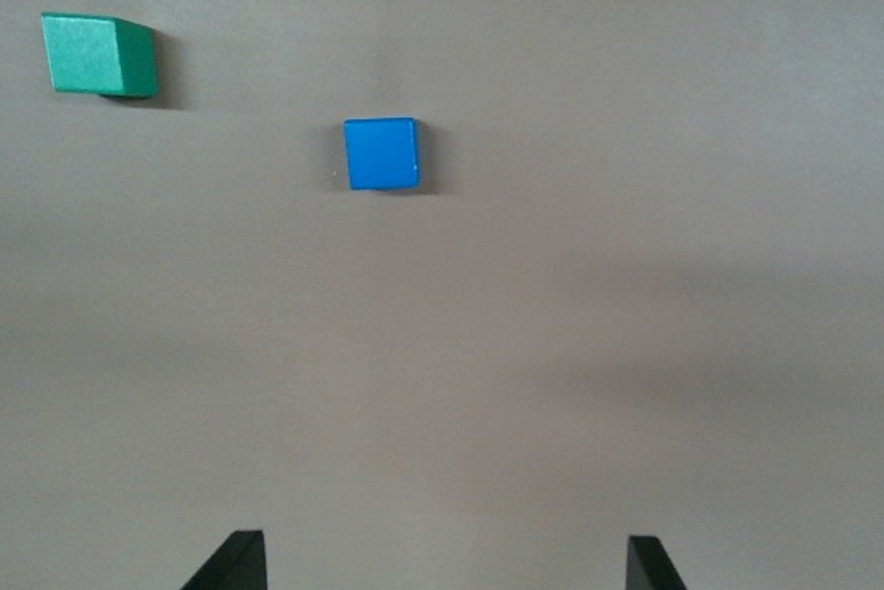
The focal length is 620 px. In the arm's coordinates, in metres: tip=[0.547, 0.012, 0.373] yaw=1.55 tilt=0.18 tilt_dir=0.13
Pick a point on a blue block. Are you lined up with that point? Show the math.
Blue block: pixel (382, 147)
Going straight down, the gripper lands at: (463, 267)
Gap right in the picture ≈ -0.056 m
Gap up in the picture ≈ 0.100 m
Picture right, in the arm's axes = (cos(yaw), sin(yaw)) = (cos(1.55), sin(1.55)) = (0.021, 1.000)
Picture up, in the arm's axes = (-sin(yaw), cos(yaw)) = (-1.000, 0.021)
Move = gap right × picture right + gap up × picture up = -0.056 × (0.021, 1.000) + 0.100 × (-1.000, 0.021) = (-0.101, -0.054) m
Goal = tip + move = (0.547, 0.012) + (-0.101, -0.054) = (0.446, -0.042) m
Distance to move = √((-0.101)² + (-0.054)²) = 0.115 m
Lined up (within 0.02 m)? 0.115 ≥ 0.02, so no
